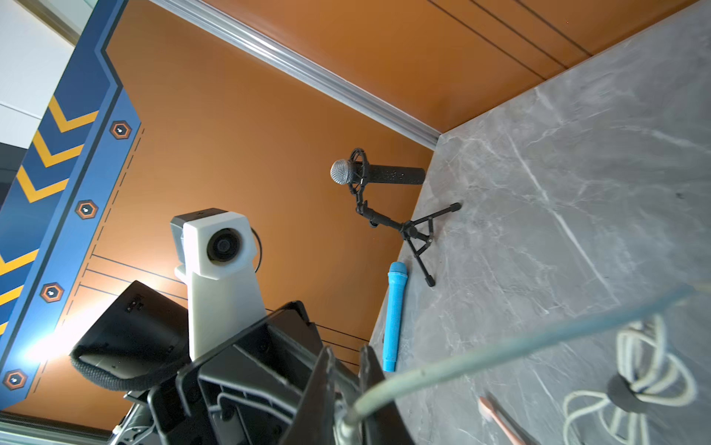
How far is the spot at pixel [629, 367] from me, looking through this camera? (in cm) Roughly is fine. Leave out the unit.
23

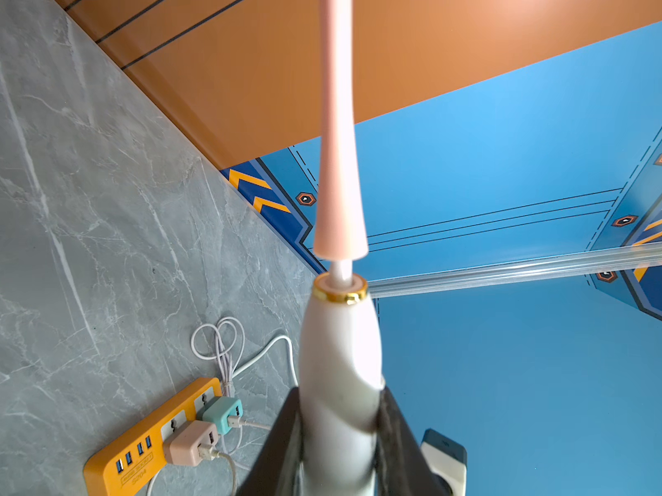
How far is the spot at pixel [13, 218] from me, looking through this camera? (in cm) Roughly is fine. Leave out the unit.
28

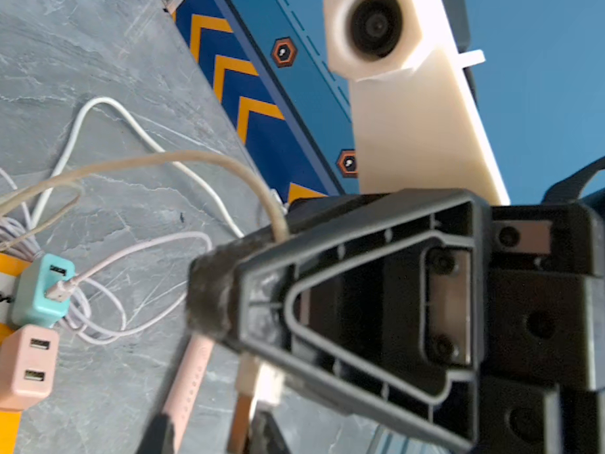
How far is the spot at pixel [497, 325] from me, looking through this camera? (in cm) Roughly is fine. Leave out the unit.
14

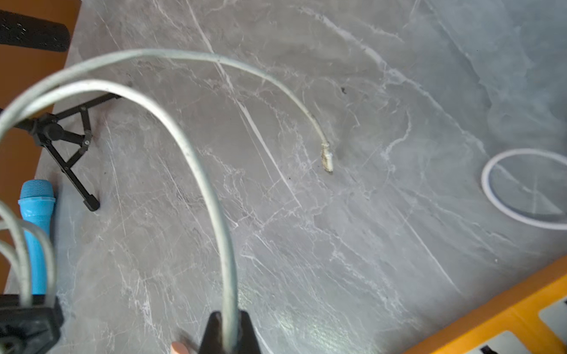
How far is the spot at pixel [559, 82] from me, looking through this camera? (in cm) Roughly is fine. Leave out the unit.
24

